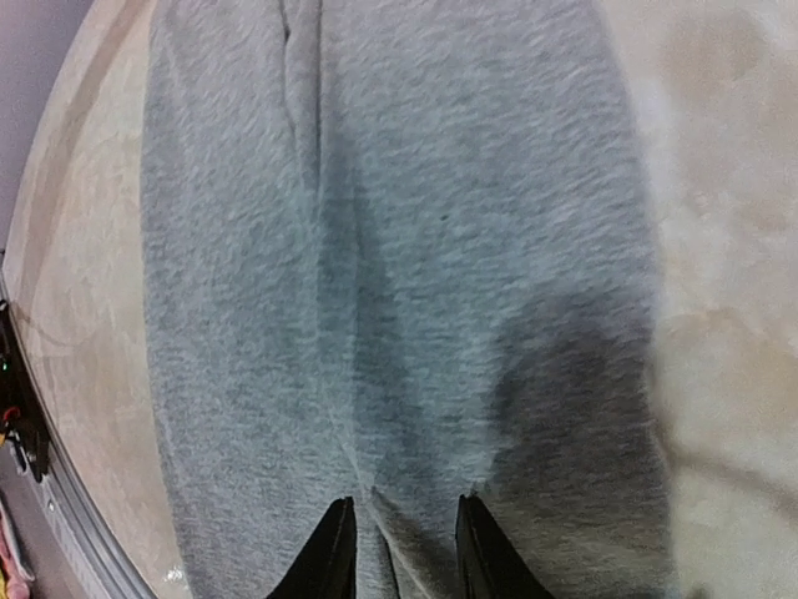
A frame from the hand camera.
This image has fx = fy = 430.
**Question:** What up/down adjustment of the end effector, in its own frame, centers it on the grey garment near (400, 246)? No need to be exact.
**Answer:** Move 0.05 meters up.

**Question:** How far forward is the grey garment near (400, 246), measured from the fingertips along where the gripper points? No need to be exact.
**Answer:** The grey garment near (400, 246): 0.05 meters.

